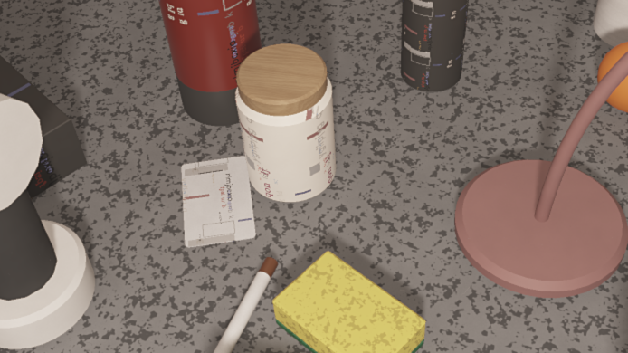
Which is farther out, the card located at column 217, row 202 or the sponge located at column 349, row 321?
card
At what distance from the camera does the jar located at column 287, row 121 appear (meters)?
0.599
Please report the distance between the lens and the can located at column 434, row 9. Answer in meters.
0.670
Compute the norm of the vector from the sponge located at column 349, row 321 to the card located at column 217, row 202. Answer in meters.
0.166
Tell me how far into the scene the spot at pixel column 271, row 149 sits, measured from the camera. Answer in meters.
0.620
Tell me the distance from the camera to the spot at pixel column 109, row 262. Answer in meters.
0.640
